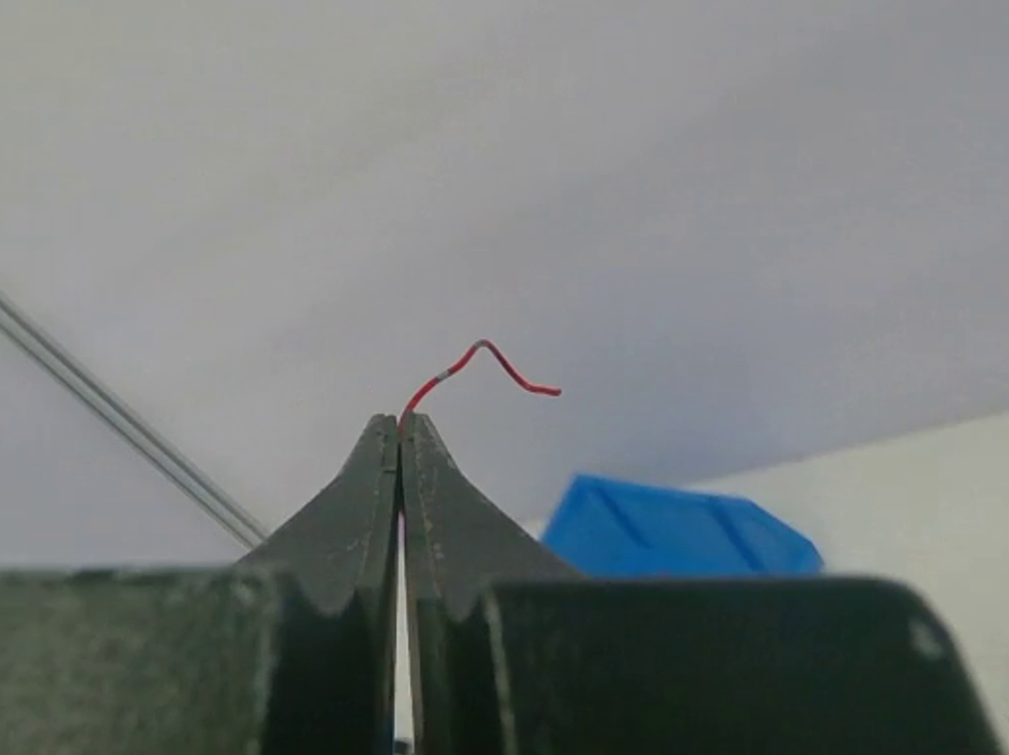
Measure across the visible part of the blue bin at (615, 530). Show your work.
True size ≈ 25.5 cm
Edges: (551, 519), (821, 560)
Size in the image = sqrt((821 - 551)^2 + (560 - 519)^2) = 273 px
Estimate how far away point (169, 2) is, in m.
0.67
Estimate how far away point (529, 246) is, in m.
0.73
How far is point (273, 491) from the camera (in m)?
1.10
